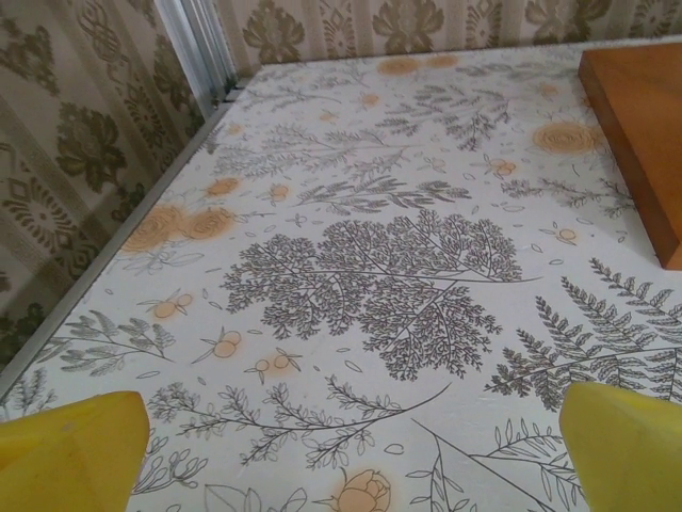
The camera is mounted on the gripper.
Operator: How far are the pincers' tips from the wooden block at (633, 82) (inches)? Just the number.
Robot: 11.9
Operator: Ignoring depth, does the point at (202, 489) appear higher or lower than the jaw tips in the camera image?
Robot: lower
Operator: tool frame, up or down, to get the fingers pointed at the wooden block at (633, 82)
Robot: up
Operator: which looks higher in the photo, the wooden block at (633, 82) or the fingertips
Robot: the wooden block at (633, 82)
